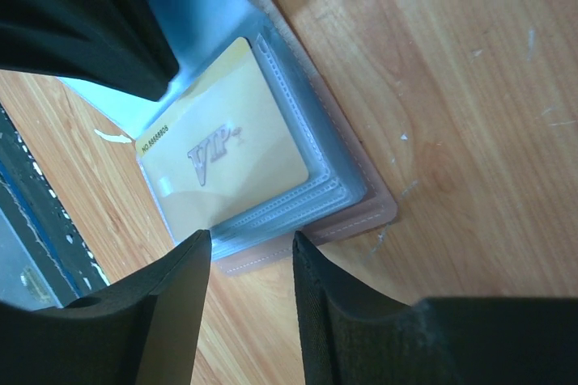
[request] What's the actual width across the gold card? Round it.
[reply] 5 centimetres
